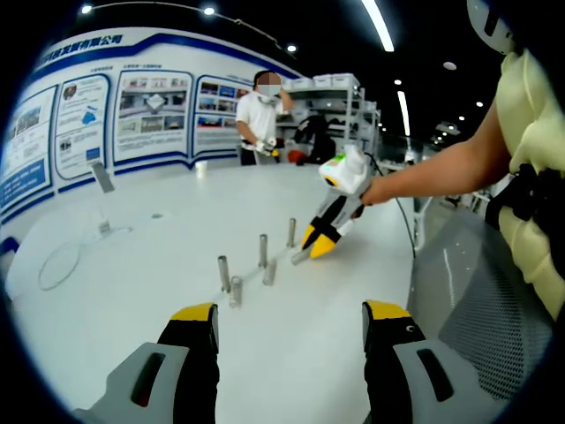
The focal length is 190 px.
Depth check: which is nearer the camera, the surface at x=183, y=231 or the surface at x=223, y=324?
the surface at x=223, y=324
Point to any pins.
x=262, y=250
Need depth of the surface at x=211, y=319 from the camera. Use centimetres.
roughly 8 centimeters
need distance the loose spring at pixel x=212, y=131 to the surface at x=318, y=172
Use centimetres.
no loose spring in this image
